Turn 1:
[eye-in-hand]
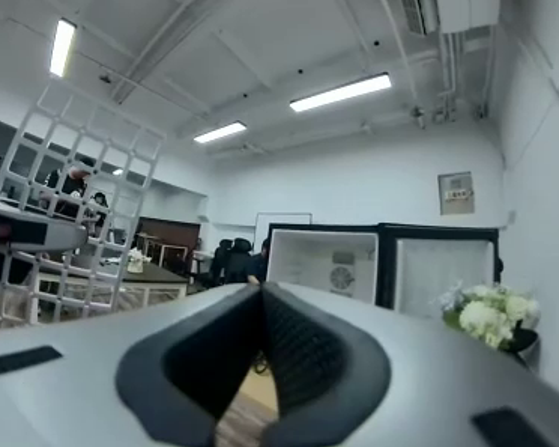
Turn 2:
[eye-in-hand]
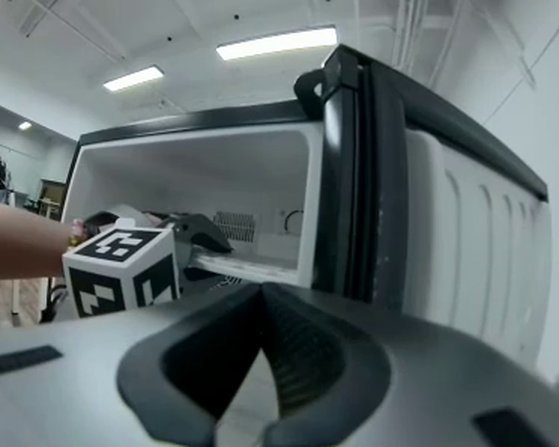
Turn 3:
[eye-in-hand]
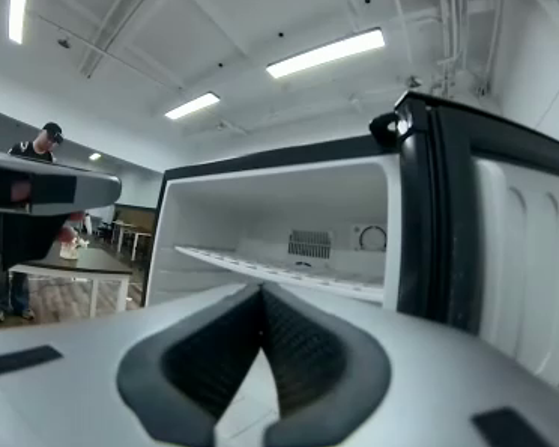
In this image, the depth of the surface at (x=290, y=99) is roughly 320 cm.
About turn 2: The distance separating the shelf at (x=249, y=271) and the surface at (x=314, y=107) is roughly 15 cm.
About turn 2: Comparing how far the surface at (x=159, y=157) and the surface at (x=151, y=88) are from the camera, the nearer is the surface at (x=159, y=157).
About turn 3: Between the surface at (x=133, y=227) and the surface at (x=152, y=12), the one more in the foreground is the surface at (x=152, y=12).
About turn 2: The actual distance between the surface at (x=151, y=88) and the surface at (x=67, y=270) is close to 431 cm.
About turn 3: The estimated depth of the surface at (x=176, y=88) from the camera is 319 cm.
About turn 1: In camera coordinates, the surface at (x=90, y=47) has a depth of 211 cm.
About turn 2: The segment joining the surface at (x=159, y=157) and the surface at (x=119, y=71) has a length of 432 cm.
